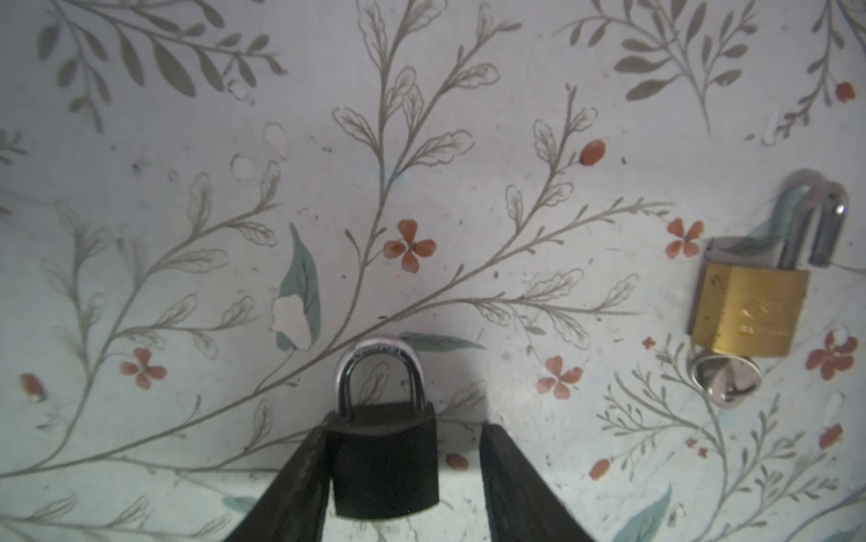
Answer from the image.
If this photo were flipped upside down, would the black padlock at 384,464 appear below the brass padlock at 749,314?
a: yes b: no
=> b: no
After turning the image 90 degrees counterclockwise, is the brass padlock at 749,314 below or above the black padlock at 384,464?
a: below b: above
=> b: above
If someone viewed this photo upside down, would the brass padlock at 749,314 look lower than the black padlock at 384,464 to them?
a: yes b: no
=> a: yes
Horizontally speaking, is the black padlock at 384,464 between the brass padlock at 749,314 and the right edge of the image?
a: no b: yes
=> a: no
